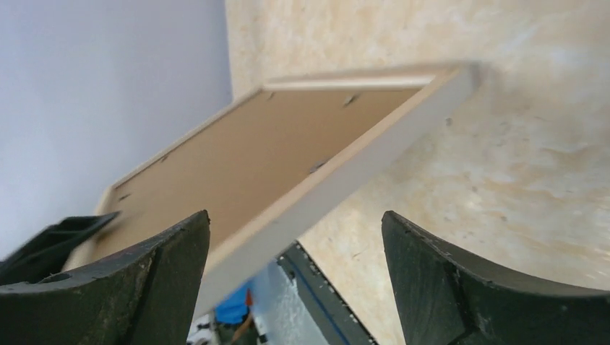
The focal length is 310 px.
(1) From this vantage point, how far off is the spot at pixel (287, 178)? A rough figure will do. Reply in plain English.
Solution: I'd estimate 24cm.
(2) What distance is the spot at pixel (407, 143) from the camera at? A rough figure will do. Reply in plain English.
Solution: About 21cm from the camera.
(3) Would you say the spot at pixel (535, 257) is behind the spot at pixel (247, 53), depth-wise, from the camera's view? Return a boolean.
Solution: False
